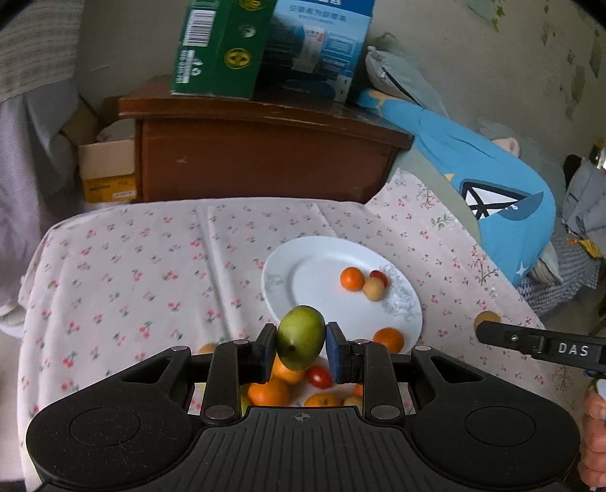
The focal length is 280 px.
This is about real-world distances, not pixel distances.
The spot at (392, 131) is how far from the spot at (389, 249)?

About 21.0 cm.

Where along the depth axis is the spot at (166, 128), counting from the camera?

It's about 32.6 cm away.

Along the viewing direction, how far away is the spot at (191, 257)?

32.8 cm from the camera.

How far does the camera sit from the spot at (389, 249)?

It's 45.6 cm away.

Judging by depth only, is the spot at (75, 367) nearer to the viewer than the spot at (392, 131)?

yep

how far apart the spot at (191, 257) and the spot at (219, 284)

~5.6 cm

